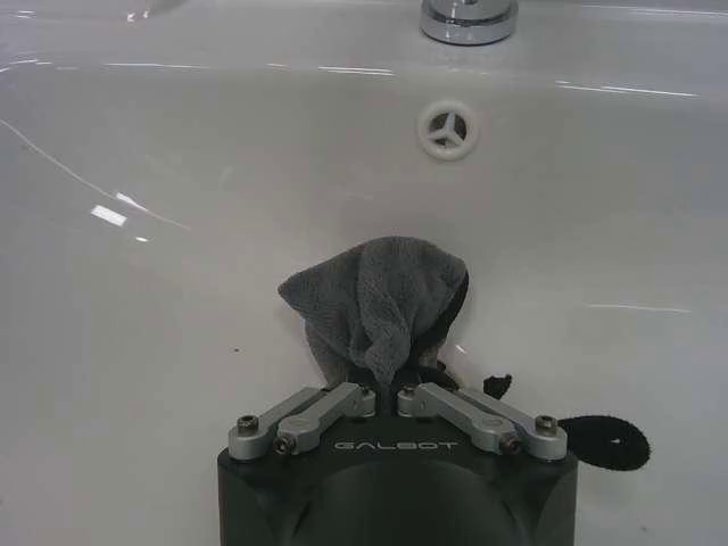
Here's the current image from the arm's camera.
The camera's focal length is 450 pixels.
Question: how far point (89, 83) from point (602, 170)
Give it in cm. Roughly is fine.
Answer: 26 cm

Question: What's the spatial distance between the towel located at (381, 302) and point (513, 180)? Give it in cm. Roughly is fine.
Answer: 9 cm

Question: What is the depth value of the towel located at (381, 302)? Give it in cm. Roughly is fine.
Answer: 19 cm

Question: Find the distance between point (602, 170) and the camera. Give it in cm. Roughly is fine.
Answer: 20 cm

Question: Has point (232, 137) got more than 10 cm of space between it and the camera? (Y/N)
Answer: Y

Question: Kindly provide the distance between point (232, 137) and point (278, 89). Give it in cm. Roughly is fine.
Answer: 4 cm

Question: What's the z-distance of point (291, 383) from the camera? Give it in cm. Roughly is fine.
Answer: 23 cm

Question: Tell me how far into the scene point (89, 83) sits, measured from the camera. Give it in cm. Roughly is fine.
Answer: 24 cm

